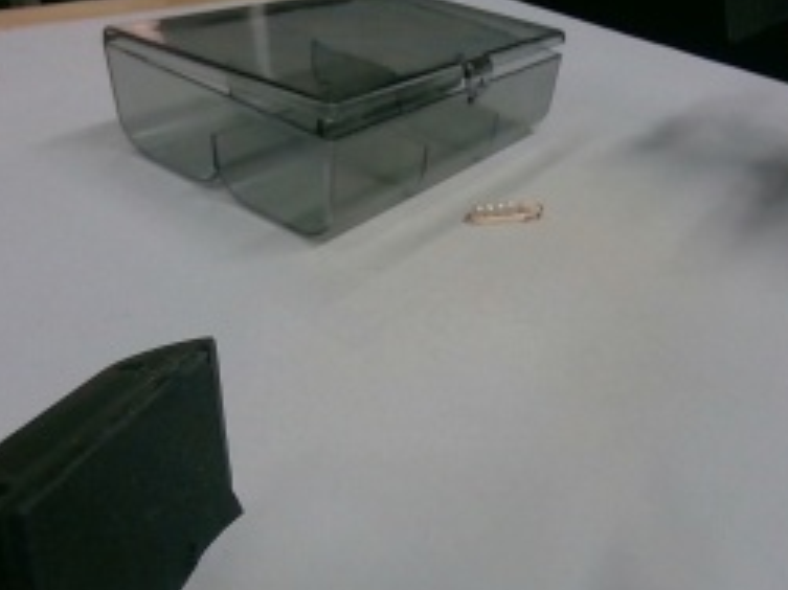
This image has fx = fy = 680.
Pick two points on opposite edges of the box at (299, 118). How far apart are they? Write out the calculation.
Real span ≈ 20.9 cm
Endpoints: (135, 143), (554, 80)
Apparent span = √((554 - 135)² + (143 - 80)²) = 424 px
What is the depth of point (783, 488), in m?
0.203
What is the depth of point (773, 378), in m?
0.244
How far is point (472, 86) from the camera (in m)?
0.304
